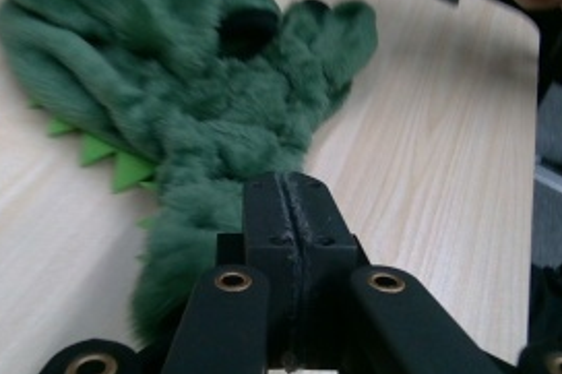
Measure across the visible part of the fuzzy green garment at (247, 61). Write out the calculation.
Real size ≈ 15.5 cm
Edge pixels: (93, 135), (366, 6)
Size in pixels = √((366 − 93)² + (135 − 6)²) = 302 px
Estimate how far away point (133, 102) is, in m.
0.195
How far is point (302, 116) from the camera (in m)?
0.211
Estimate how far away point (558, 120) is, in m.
1.422
